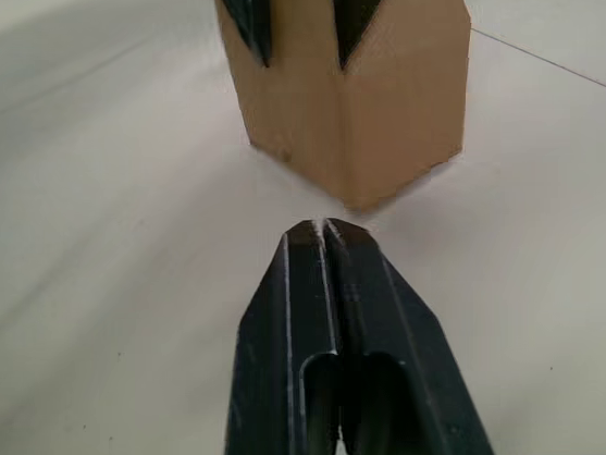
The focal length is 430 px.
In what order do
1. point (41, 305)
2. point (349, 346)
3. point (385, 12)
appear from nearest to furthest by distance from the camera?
point (349, 346), point (385, 12), point (41, 305)

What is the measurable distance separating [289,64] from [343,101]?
0.105 ft

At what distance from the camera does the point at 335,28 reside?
14.5cm

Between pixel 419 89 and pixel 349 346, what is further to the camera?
pixel 419 89

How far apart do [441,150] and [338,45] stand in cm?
8.3

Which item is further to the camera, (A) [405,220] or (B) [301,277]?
(A) [405,220]

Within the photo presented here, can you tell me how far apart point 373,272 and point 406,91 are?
122 mm

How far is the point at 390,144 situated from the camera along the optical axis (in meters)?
0.18

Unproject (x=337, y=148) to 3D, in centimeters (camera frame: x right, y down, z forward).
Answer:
(1.5, -3.3, 17.8)

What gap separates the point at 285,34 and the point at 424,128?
0.07m

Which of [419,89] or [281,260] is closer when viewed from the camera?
[281,260]

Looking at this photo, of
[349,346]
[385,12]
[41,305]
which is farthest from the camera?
[41,305]

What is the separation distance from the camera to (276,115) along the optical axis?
8.04 inches

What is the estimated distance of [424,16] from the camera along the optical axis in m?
0.16

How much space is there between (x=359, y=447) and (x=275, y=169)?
181mm

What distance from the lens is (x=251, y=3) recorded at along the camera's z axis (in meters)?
0.16

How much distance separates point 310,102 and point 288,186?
0.06 meters

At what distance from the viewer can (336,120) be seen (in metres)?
0.17

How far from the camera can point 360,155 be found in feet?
0.58

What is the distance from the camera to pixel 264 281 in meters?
0.07

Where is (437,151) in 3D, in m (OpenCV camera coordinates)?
(0.065, -0.037, 0.205)

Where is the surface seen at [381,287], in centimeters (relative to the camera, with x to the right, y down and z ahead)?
(1.3, 1.0, 6.9)

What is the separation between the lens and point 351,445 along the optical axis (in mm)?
67
